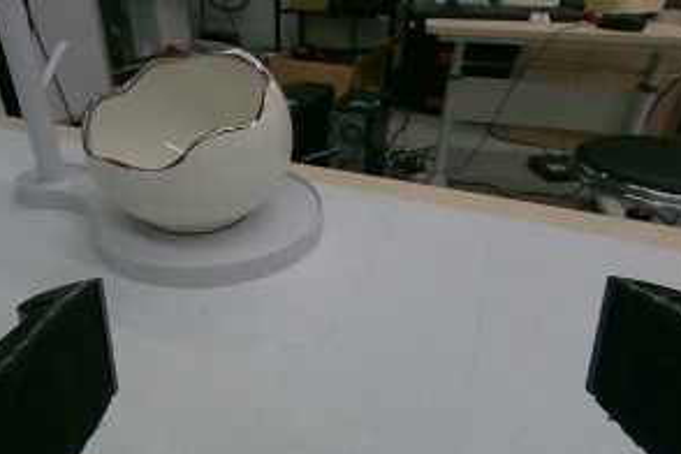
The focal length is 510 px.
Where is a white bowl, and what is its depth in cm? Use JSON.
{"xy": [186, 156], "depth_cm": 27.4}
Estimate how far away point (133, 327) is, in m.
0.277
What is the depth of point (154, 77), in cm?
35.5
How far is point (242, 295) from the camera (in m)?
0.301
